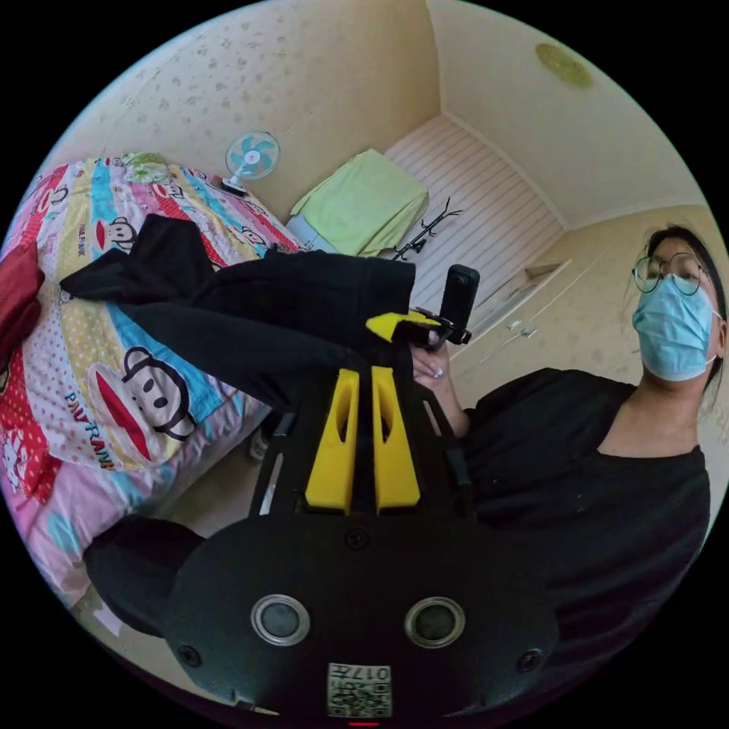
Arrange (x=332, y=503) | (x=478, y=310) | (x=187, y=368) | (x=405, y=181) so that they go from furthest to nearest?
(x=478, y=310)
(x=405, y=181)
(x=187, y=368)
(x=332, y=503)

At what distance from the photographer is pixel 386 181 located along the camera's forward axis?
1.608 meters

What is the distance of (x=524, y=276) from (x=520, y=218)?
712 mm

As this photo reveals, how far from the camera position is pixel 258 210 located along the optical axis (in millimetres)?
1031

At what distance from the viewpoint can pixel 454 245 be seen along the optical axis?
6.454 feet

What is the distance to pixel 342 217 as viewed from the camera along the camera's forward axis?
1771 millimetres

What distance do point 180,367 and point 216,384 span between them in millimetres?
75

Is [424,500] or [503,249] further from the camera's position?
[503,249]

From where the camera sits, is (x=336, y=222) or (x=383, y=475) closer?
(x=383, y=475)

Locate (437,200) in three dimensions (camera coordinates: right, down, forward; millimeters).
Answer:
(748, -1859, 1799)

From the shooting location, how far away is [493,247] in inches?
74.73

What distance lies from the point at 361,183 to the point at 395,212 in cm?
47.2

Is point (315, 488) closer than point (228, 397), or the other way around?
point (315, 488)

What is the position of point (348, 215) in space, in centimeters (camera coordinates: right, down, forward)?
(-19.0, -153.1, 175.7)

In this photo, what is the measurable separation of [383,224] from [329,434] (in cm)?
222.3

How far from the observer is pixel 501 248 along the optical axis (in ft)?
6.179

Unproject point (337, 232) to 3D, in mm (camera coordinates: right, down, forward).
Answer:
(-295, -1368, 1831)

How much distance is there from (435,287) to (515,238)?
1.172 m

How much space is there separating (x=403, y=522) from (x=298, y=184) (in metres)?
2.442

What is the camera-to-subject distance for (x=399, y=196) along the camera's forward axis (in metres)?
1.652

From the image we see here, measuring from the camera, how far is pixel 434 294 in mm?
2213

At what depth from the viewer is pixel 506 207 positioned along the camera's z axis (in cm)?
168.5

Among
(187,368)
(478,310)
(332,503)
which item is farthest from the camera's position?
(478,310)
